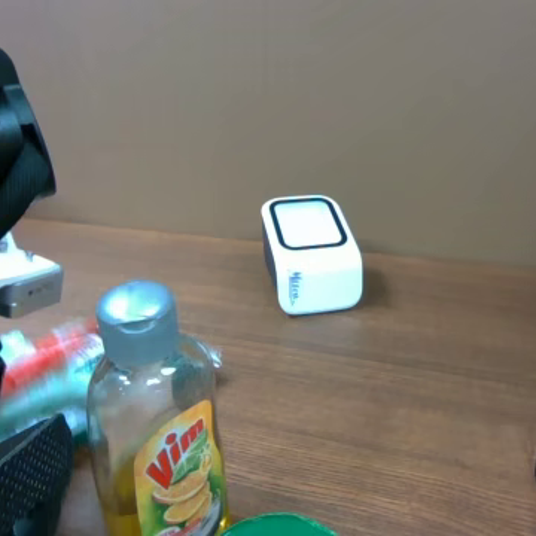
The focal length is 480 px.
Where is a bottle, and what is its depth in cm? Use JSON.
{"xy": [152, 417], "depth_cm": 20.0}
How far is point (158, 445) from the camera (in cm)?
20.4
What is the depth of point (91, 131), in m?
0.661
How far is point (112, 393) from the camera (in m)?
0.198
